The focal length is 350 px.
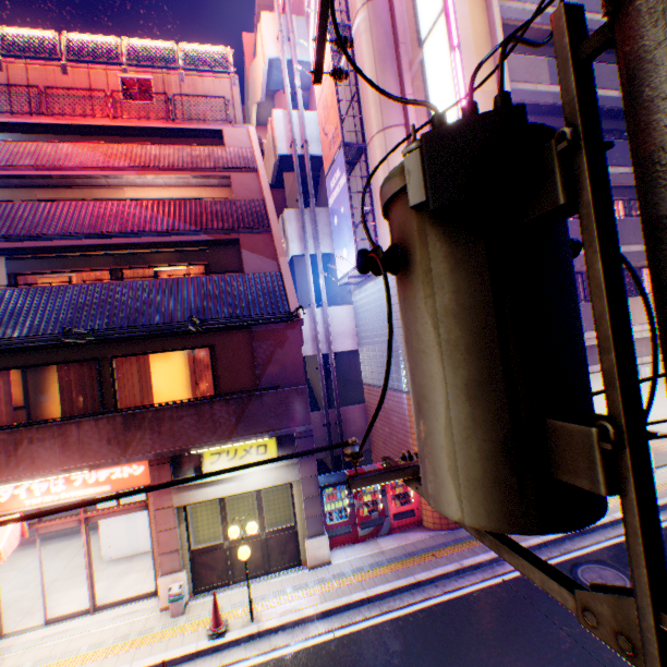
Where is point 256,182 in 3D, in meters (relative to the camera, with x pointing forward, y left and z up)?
(13.45, 2.97, 5.82)

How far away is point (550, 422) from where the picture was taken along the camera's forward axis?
1.33 metres

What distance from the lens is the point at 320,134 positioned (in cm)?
1514

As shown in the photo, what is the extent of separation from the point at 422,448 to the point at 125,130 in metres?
18.5

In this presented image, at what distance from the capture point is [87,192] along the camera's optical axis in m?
13.3

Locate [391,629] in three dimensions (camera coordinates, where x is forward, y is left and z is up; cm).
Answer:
(798, -133, -680)

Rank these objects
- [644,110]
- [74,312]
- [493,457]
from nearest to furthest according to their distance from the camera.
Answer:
[644,110] < [493,457] < [74,312]

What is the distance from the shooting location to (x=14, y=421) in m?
9.24

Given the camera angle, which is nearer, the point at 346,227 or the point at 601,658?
the point at 601,658

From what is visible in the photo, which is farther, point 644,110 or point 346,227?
point 346,227

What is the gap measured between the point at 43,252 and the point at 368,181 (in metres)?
13.1

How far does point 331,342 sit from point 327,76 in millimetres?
10483

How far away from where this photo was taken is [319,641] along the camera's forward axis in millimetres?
7874

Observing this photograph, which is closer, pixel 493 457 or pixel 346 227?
pixel 493 457

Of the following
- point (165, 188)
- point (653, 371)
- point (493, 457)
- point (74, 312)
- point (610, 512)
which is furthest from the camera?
point (165, 188)

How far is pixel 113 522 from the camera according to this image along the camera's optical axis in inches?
471

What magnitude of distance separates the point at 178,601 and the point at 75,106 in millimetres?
18256

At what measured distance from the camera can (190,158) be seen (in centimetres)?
1368

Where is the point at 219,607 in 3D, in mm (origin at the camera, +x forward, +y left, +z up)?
(9010, 2975, -7148)

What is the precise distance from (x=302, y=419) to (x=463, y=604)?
5.94m

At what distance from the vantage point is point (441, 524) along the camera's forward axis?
11.4 m

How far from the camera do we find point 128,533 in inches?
474

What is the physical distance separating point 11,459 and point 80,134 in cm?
1394
